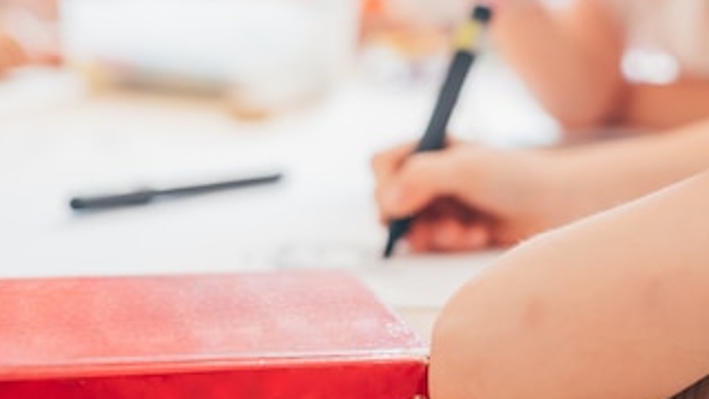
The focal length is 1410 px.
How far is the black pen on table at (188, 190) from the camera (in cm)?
80.6
